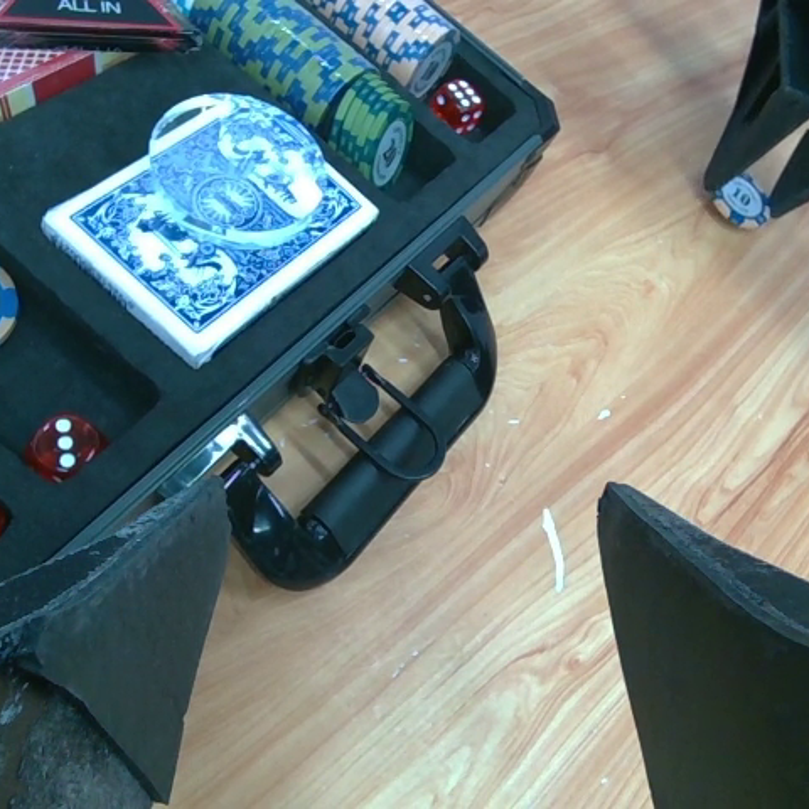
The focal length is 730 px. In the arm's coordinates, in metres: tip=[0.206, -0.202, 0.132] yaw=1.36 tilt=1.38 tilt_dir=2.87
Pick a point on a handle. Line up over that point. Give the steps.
Handle: pixel (299, 548)
Spot straight below the gripper: (313, 618)
Error right in the picture ≈ -0.011 m
Error up in the picture ≈ 0.016 m
Picture right, in the arm's axes = (cos(yaw), sin(yaw)) = (cos(1.36), sin(1.36)) = (0.209, 0.978)
Picture up, in the arm's axes = (-sin(yaw), cos(yaw)) = (-0.978, 0.209)
Move = error right × picture right + error up × picture up = -0.011 × (0.209, 0.978) + 0.016 × (-0.978, 0.209) = (-0.018, -0.007) m
New position = tip + move = (0.206, -0.202) + (-0.018, -0.007) = (0.188, -0.209) m
Length of the move = √((-0.018)² + (-0.007)²) = 0.019 m
Lined up already (within 0.02 m)? 0.019 < 0.02, so yes
